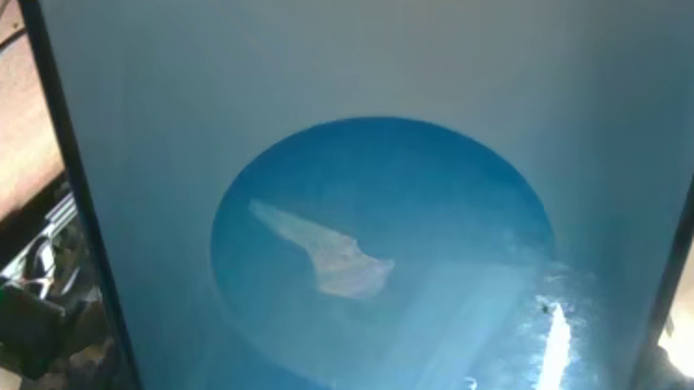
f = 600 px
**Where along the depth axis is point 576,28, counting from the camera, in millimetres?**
61 millimeters

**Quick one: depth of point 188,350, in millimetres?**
87 millimeters

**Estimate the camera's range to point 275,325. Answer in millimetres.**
84 millimeters

